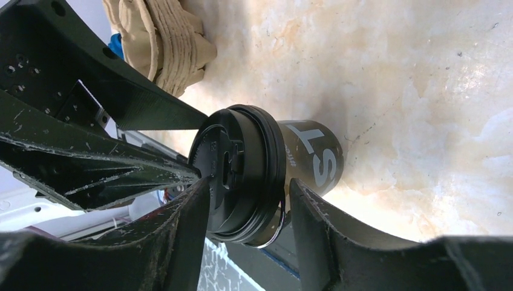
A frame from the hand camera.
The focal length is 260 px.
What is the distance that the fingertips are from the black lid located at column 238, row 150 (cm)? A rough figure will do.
2
